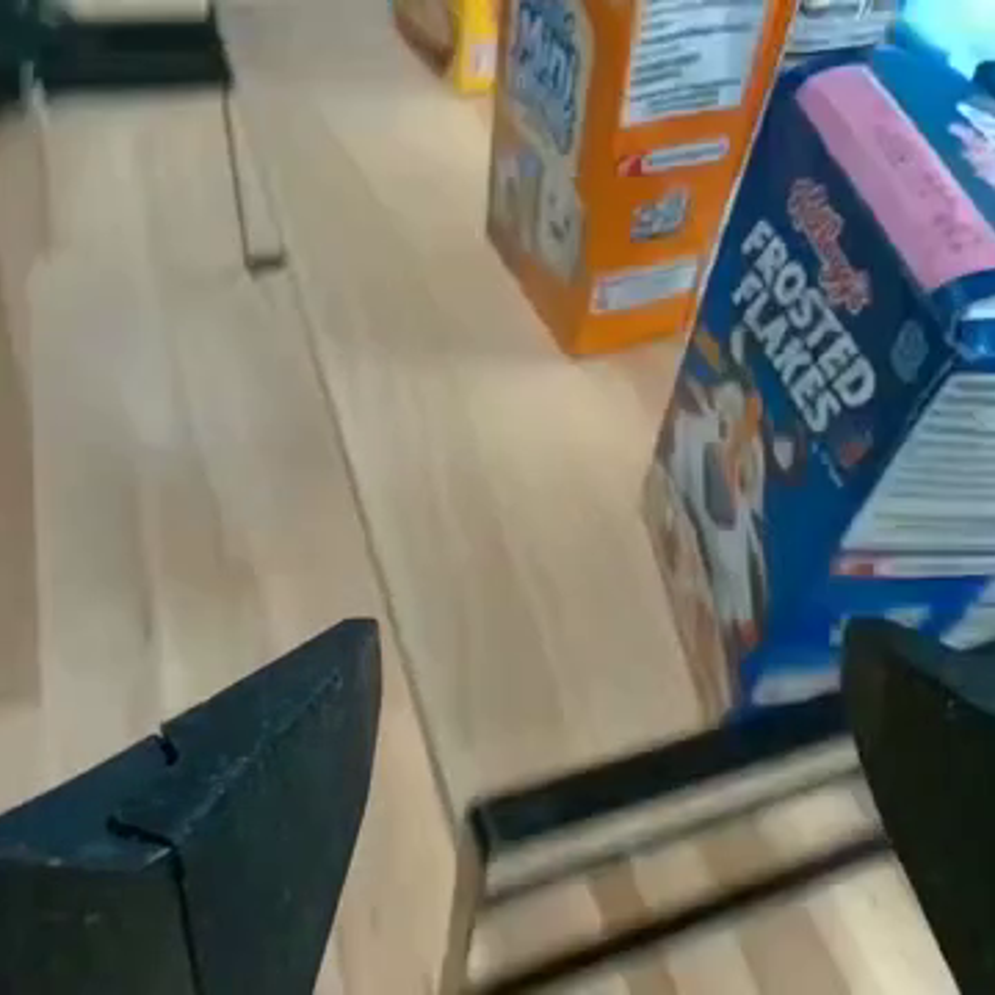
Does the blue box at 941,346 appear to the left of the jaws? nope
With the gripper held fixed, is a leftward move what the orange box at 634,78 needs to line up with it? yep
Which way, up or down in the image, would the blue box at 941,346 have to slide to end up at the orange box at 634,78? up
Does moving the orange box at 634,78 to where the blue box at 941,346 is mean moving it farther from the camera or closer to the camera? closer
